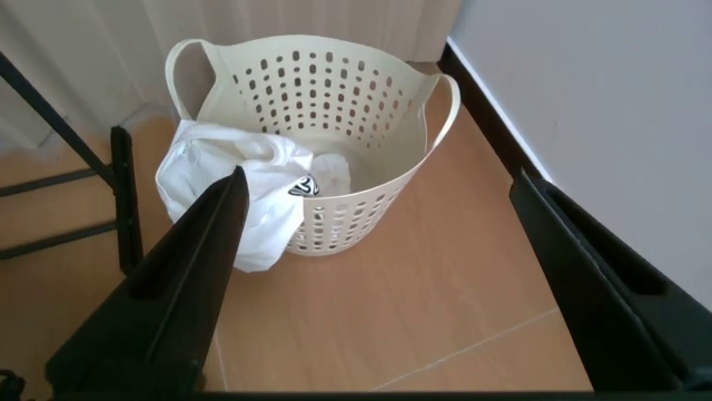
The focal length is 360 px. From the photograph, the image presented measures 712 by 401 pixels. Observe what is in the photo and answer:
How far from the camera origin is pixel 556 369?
75.2 cm

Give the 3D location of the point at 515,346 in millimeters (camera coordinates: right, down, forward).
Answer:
(340, 301, 768)

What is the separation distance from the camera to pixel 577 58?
0.733 meters

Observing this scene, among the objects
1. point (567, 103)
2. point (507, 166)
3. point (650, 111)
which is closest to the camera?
point (650, 111)

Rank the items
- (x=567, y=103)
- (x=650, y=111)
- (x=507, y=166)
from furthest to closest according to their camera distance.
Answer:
1. (x=507, y=166)
2. (x=567, y=103)
3. (x=650, y=111)

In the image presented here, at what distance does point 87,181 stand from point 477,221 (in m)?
0.970

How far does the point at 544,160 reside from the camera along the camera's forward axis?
2.942 feet

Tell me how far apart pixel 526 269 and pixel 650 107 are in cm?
41.3

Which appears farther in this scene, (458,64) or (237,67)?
(458,64)

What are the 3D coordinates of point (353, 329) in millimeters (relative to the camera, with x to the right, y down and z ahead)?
(-4, 260, 759)

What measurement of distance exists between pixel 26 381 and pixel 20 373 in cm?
2.1

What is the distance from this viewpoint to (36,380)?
65.4 centimetres

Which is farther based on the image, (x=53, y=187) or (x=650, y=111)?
(x=53, y=187)

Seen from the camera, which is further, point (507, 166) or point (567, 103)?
point (507, 166)

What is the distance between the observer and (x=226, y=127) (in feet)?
1.759

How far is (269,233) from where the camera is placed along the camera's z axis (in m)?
0.525

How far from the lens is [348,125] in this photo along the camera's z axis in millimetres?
892

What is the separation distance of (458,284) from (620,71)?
52.2 cm

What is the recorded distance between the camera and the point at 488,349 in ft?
2.503

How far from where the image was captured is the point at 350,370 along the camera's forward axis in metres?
0.720

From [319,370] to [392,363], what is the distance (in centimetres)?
14.5

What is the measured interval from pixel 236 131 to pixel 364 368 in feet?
1.672

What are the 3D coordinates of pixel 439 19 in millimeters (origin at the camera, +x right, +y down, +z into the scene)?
(238, -520, 1016)
